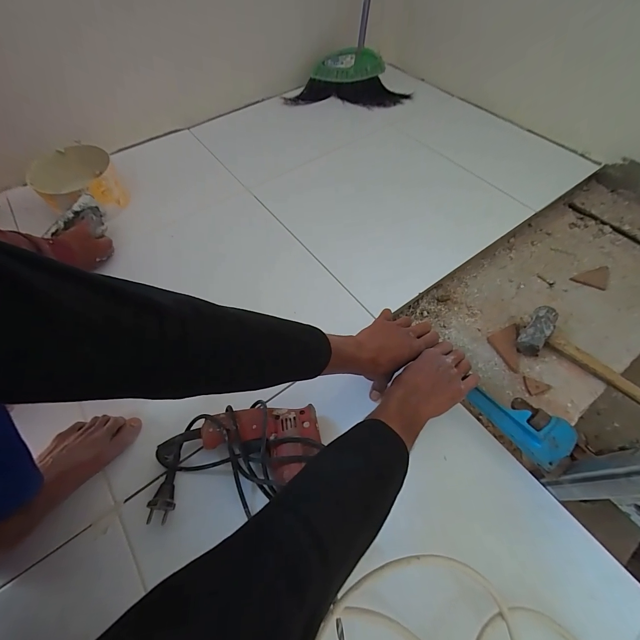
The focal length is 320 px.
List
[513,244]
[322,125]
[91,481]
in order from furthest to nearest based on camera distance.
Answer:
[322,125] > [513,244] > [91,481]

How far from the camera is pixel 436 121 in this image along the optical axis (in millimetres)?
1103

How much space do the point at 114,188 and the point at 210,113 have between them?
16.30 inches

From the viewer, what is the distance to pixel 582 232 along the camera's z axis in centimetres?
79.9

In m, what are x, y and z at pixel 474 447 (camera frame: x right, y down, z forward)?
(0.236, 0.195, 0.480)

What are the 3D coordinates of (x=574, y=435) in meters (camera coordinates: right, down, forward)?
(0.348, 0.158, 0.432)

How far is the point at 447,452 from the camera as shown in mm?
473

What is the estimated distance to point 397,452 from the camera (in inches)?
11.39

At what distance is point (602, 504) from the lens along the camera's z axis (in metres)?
0.658

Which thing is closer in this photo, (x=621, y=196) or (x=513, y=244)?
(x=513, y=244)

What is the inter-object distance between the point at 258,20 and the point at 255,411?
0.705m

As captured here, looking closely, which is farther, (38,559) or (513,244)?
(513,244)

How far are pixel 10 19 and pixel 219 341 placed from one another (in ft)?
2.813

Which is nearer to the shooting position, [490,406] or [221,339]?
[221,339]

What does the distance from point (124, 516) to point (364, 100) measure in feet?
4.078

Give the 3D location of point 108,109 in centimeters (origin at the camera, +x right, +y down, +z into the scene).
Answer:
(-48.8, -48.5, 72.6)

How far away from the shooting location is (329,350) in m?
0.347

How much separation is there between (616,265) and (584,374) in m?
0.336

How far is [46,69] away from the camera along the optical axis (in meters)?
0.667

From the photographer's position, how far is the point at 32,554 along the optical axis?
1.370 ft

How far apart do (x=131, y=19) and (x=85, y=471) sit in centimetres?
65.3

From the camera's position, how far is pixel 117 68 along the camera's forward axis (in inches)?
23.92

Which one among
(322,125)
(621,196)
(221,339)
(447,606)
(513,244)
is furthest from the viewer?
(322,125)
